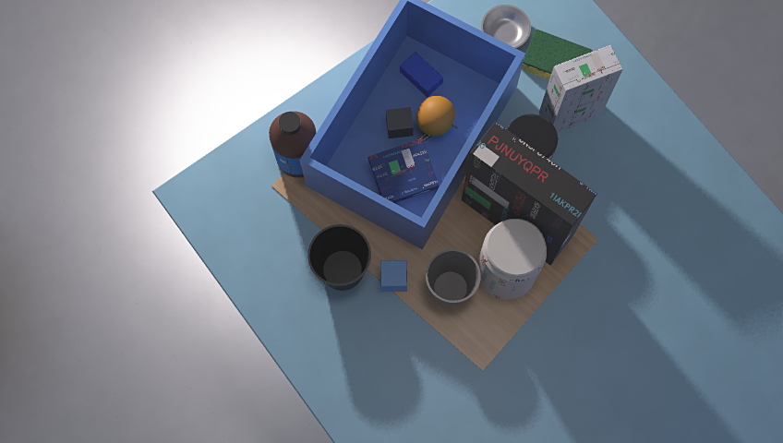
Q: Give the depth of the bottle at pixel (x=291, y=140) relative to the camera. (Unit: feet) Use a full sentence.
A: The camera depth at the bottle at pixel (x=291, y=140) is 5.1 ft.
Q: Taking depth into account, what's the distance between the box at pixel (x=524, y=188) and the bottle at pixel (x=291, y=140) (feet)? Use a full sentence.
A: Going straight from the box at pixel (x=524, y=188) to the bottle at pixel (x=291, y=140) covers 1.1 ft.
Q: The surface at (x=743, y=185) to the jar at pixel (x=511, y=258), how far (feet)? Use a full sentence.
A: The vector from the surface at (x=743, y=185) to the jar at pixel (x=511, y=258) has a length of 1.4 ft.
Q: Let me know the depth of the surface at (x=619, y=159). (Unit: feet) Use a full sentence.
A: The range from the camera to the surface at (x=619, y=159) is 5.5 ft.
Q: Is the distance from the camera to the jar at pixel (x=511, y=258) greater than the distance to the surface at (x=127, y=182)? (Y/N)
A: N
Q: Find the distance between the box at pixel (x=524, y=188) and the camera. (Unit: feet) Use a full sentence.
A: Relative to the camera, the box at pixel (x=524, y=188) sits at a depth of 4.7 ft.
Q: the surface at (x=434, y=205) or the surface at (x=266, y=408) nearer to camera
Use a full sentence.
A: In the depth comparison of the surface at (x=434, y=205) and the surface at (x=266, y=408), the closer one is the surface at (x=434, y=205).
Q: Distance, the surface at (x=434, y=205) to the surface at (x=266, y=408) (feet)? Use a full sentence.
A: Between the surface at (x=434, y=205) and the surface at (x=266, y=408), the distance is 3.5 ft.
